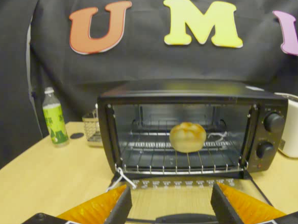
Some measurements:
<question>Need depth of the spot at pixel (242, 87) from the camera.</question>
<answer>About 328 mm.</answer>
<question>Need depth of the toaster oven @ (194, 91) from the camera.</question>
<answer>About 254 mm.</answer>
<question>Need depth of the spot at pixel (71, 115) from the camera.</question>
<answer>About 759 mm.</answer>
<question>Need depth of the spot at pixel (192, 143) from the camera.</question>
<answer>About 278 mm.</answer>
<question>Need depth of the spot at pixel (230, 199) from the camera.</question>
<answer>About 97 mm.</answer>
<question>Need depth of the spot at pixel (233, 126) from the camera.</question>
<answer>About 326 mm.</answer>
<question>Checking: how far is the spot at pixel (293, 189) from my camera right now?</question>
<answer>It's 208 mm away.</answer>
